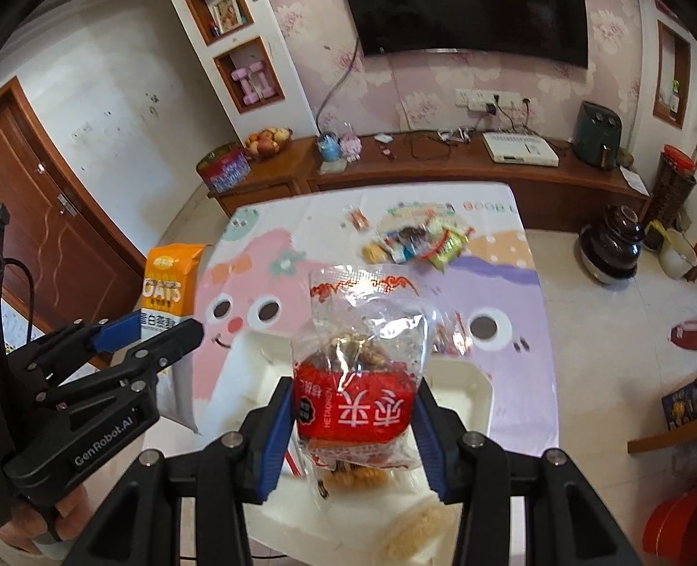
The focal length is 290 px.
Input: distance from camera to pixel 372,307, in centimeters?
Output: around 10.4 cm
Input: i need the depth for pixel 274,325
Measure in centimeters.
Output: around 46.2 cm
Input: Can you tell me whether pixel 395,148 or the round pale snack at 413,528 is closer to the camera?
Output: the round pale snack at 413,528
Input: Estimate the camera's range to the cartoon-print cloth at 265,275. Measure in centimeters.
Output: around 53.7 cm
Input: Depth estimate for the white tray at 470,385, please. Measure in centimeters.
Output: around 30.0 cm
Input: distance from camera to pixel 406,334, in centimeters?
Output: around 9.9 cm
